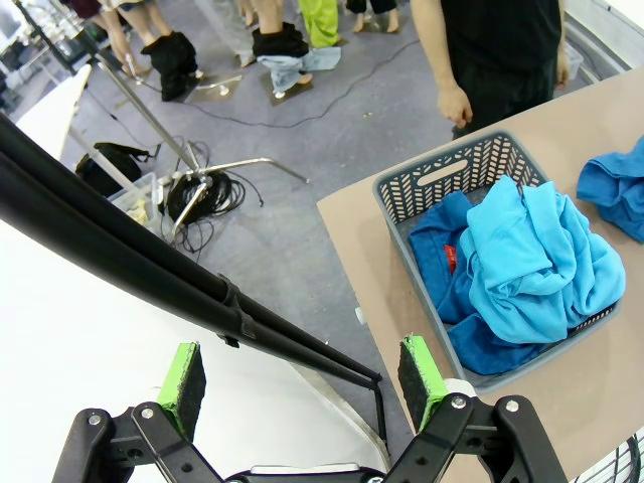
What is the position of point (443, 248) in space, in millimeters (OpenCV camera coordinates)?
(192, 0, 525)

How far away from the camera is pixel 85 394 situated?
0.413m

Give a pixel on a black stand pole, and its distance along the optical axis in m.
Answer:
(152, 262), 0.219 m

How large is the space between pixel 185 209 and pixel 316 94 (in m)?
1.006

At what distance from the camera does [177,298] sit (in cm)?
23.5

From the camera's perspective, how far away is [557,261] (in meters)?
0.357

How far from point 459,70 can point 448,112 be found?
0.380ft

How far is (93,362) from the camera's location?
1.615 ft

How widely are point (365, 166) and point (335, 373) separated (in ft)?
4.103

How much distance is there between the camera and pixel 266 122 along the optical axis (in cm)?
203.5

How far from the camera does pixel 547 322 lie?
0.369 m

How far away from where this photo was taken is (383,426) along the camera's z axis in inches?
47.59

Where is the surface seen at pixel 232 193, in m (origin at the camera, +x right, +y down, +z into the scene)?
(-0.433, -0.286, 1.872)

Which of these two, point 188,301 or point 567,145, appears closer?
point 188,301

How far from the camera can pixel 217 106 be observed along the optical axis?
88.05 inches

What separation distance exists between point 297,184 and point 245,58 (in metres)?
1.218

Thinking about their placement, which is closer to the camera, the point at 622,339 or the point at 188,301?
the point at 188,301

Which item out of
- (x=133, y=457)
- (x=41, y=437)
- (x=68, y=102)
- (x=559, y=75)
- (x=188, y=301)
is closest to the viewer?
(x=133, y=457)
